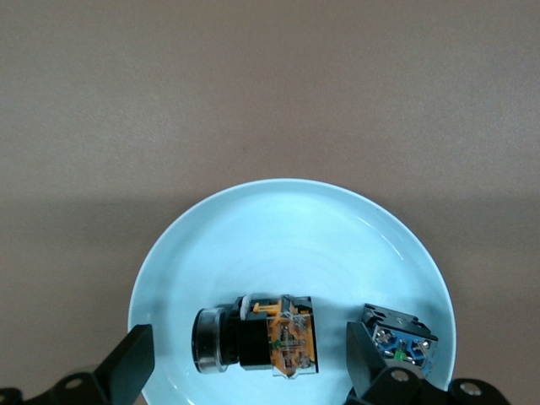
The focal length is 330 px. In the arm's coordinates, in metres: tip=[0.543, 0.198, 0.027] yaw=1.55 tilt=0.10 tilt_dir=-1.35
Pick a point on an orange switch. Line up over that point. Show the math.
Orange switch: pixel (261, 344)
Spot straight below the gripper: (254, 323)
Gap right in the image ~ 0.004 m
Gap up in the image ~ -0.011 m
Image right, in the arm's axes = (cos(yaw), sin(yaw)) = (cos(1.55), sin(1.55)) = (0.021, 1.000)
Image up, in the arm's axes = (-sin(yaw), cos(yaw)) = (-1.000, 0.021)
Move = gap right * image right + gap up * image up = 0.004 * (0.021, 1.000) + (-0.011) * (-1.000, 0.021) = (0.011, 0.004) m
Target = tip + move = (0.543, 0.198) + (0.011, 0.004) = (0.554, 0.202) m
Length of the move = sqrt(0.011**2 + 0.004**2) = 0.012 m
Lined up before moving (within 0.02 m)? 0.012 < 0.02, so yes
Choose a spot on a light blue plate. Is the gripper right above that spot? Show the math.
Light blue plate: pixel (287, 228)
Spot straight below the gripper: (254, 323)
Gap right in the image ~ 0.016 m
Gap up in the image ~ 0.045 m
Image right, in the arm's axes = (cos(yaw), sin(yaw)) = (cos(1.55), sin(1.55)) = (0.021, 1.000)
Image up, in the arm's axes = (-sin(yaw), cos(yaw)) = (-1.000, 0.021)
Move = gap right * image right + gap up * image up = 0.016 * (0.021, 1.000) + 0.045 * (-1.000, 0.021) = (-0.045, 0.017) m
Target = tip + move = (0.543, 0.198) + (-0.045, 0.017) = (0.498, 0.215) m
Length of the move = sqrt((-0.045)**2 + 0.017**2) = 0.048 m
Lined up (within 0.02 m)? 0.048 >= 0.02, so no
